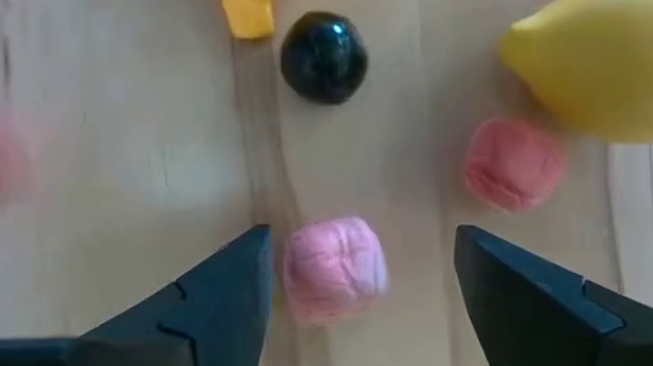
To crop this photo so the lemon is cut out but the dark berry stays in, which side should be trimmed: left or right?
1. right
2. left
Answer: 1
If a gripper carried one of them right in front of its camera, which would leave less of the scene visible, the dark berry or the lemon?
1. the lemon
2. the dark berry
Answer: 1
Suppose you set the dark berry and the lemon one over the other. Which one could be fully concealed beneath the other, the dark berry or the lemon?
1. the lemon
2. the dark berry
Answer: 2
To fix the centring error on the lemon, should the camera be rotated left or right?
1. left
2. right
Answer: 2
